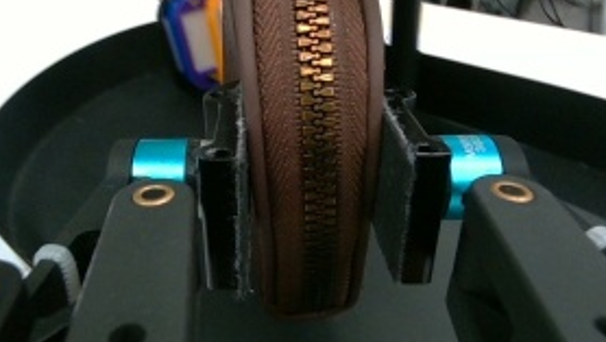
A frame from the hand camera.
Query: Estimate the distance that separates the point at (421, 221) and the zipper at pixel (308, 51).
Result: approximately 3.8 cm
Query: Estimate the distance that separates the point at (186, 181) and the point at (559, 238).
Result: approximately 5.9 cm
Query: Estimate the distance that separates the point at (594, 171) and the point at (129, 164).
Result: approximately 16.2 cm
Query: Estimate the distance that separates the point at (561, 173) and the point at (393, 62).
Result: approximately 7.3 cm
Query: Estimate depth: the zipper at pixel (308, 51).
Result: approximately 8.8 cm
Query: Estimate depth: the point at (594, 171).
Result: approximately 17.6 cm
